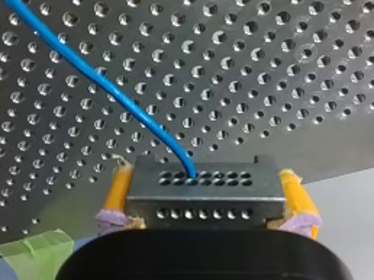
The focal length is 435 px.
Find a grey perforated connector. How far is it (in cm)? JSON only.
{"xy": [202, 206], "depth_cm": 11.3}
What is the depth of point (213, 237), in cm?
8.3
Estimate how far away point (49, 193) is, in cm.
35.7
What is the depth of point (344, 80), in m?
0.298
